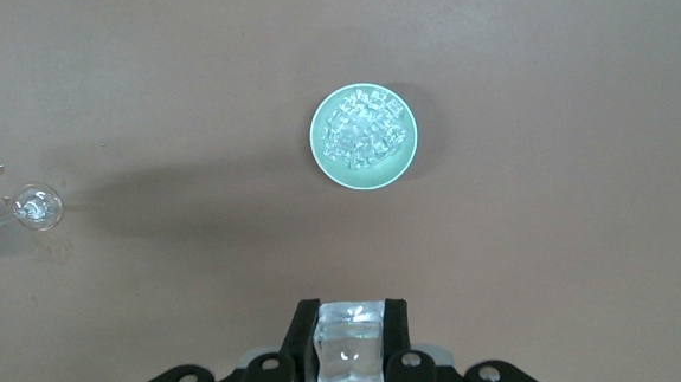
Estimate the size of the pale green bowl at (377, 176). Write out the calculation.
Physical span: about 13.6 cm
Opposite edges: (310, 136), (417, 136)
Span in pixels = 417 - 310 = 107 px
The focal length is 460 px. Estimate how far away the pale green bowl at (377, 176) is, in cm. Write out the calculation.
Depth = focal length * physical span / span in pixels = 460 * 13.6 / 107 = 58.5 cm
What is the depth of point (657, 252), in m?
0.65
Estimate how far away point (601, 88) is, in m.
0.61
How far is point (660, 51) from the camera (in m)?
0.60
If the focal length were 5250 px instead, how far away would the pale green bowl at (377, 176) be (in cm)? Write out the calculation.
Depth = focal length * physical span / span in pixels = 5250 * 13.6 / 107 = 667.3 cm
